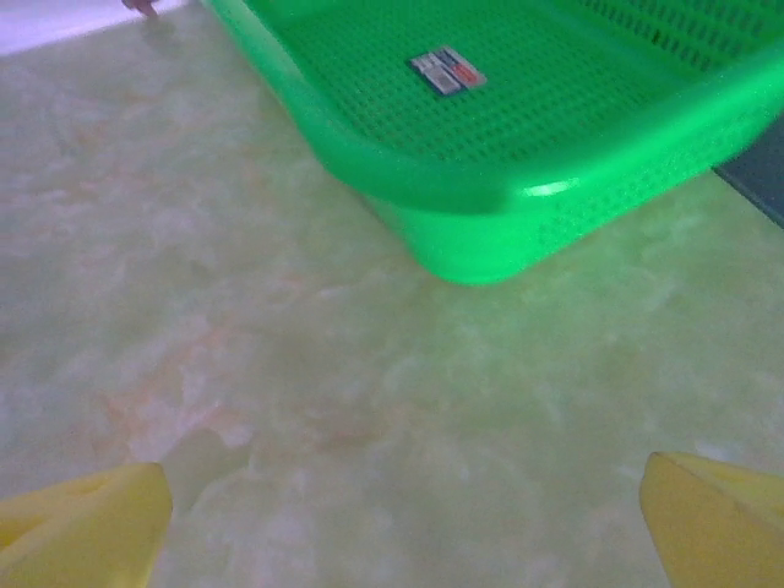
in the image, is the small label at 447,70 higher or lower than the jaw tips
higher
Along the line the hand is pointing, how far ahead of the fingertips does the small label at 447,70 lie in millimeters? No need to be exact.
276 millimetres
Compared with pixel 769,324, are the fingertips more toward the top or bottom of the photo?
bottom
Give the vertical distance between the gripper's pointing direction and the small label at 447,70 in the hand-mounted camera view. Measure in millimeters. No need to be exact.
75 millimetres up
